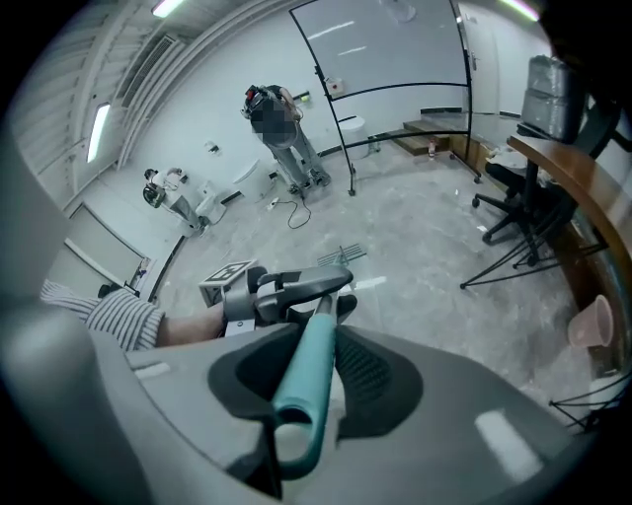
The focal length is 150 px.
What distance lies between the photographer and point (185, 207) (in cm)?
236.8

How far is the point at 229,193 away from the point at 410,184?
11.055 ft

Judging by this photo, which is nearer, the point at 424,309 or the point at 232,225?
the point at 424,309

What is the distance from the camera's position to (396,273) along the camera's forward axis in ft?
2.69

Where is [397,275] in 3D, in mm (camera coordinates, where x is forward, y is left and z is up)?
(810, -472, -145)

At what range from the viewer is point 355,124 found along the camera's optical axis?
1.54m

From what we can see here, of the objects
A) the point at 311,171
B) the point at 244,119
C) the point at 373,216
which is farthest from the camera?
the point at 244,119

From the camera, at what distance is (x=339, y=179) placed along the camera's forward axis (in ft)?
5.61

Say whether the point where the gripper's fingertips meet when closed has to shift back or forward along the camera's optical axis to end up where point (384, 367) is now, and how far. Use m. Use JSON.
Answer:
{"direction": "back", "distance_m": 0.050}

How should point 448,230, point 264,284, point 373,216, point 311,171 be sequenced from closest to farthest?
point 264,284, point 448,230, point 373,216, point 311,171

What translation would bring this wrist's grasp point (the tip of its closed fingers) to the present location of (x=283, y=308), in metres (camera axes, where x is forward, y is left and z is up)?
(0.055, 0.031, -0.012)

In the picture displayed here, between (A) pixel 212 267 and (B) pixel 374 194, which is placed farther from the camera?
(A) pixel 212 267

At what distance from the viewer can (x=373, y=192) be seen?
52.03 inches

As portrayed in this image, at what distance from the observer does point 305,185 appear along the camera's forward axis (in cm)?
180.3

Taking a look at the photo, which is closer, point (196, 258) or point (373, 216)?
point (373, 216)

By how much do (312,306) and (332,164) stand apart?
6.691 feet

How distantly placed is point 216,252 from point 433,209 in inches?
98.49

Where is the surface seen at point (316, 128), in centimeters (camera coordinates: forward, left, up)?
(205.8, 1.0, 202.5)

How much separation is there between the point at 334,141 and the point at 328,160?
41.6 cm

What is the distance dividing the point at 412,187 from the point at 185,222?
13.631 ft

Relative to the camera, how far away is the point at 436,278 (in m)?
0.70

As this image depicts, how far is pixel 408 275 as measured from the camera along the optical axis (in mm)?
784

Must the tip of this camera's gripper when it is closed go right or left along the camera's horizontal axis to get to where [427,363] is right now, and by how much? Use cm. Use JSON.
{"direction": "right", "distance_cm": 5.7}

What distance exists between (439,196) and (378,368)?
145.8 centimetres

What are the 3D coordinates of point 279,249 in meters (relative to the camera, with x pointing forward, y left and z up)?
(1.355, 0.343, 0.019)

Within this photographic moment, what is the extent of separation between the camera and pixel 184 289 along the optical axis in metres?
1.73

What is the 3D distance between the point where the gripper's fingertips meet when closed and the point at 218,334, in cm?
11.2
